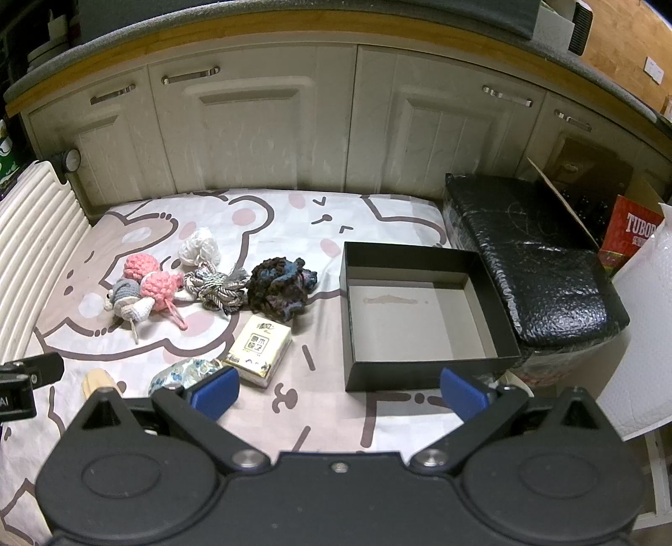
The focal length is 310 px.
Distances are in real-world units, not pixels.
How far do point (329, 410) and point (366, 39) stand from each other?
501 millimetres

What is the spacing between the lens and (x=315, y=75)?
40.4cm

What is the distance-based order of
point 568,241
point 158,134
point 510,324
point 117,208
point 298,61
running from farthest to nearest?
point 117,208
point 158,134
point 568,241
point 298,61
point 510,324

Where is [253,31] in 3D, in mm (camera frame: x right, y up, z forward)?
(-125, 367, 314)

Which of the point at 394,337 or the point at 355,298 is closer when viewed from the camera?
the point at 394,337

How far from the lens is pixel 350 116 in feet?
1.54

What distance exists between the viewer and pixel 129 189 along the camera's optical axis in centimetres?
53.6

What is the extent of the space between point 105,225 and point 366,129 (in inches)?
22.25

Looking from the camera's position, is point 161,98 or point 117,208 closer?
point 161,98

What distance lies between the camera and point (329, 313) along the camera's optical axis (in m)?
0.41

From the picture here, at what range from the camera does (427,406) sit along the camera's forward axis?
0.33 meters

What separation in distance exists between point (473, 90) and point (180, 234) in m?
0.57

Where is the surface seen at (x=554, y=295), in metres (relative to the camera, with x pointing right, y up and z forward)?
(0.292, -0.007, 0.357)

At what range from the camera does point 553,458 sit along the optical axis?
47 millimetres

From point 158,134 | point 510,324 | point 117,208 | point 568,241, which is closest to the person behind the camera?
point 510,324

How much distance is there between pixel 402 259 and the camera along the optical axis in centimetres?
42.6

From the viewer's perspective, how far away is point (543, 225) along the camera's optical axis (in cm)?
43.8

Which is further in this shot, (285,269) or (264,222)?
(264,222)

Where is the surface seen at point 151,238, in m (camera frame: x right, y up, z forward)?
(-0.347, 0.094, 0.487)

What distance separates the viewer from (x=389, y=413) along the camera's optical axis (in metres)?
0.32

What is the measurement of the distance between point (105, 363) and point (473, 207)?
1.964ft

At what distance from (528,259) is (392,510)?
0.45 m

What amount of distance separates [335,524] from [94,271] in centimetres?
59.8
